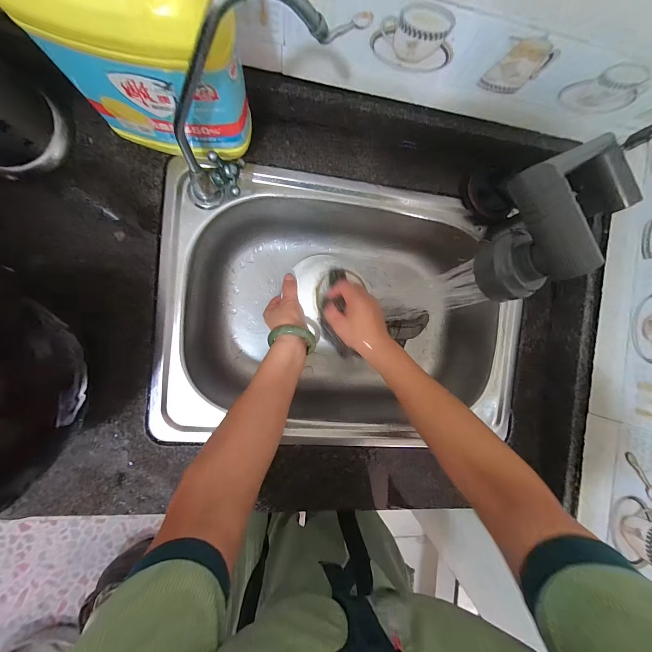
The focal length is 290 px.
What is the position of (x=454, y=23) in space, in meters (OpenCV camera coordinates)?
(0.111, -0.260, 0.248)

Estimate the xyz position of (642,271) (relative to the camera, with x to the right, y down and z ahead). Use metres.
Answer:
(0.385, -0.066, 0.350)

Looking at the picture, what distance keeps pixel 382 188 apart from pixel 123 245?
1.115ft

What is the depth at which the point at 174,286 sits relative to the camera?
367 millimetres

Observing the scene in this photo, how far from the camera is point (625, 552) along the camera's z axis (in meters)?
0.347

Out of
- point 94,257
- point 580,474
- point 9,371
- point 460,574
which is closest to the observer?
point 9,371

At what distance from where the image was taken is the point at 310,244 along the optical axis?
0.525 m

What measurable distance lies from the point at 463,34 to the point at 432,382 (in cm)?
34.6

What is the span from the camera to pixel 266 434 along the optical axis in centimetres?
32.8

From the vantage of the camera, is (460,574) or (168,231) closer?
(168,231)

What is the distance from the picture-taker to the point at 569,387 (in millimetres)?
408

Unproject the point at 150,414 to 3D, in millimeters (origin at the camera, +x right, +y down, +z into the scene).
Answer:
(-220, 111, 362)

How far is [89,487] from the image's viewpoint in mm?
352

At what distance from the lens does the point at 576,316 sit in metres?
0.406

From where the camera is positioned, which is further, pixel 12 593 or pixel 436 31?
pixel 12 593

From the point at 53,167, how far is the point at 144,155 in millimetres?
100

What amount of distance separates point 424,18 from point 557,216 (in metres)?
0.215

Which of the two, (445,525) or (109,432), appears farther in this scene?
(445,525)

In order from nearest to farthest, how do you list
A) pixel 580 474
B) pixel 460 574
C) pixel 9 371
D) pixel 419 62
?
pixel 9 371
pixel 419 62
pixel 580 474
pixel 460 574

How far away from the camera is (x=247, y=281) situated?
1.690 ft

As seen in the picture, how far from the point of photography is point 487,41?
0.858 ft

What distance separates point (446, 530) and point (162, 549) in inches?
26.75

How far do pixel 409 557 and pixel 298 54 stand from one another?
1507mm
